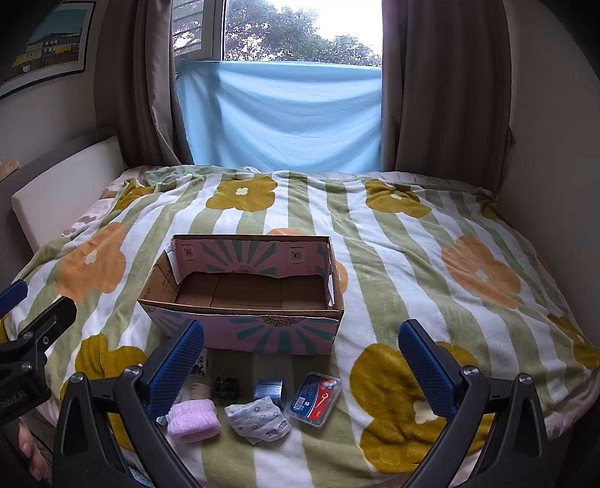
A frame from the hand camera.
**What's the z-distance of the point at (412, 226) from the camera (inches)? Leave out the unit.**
25

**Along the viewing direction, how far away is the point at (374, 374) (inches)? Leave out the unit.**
12

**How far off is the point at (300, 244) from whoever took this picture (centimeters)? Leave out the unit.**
42

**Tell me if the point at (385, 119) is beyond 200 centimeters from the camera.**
No.

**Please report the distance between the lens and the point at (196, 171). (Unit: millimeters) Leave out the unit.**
886

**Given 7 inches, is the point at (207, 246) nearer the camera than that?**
No.

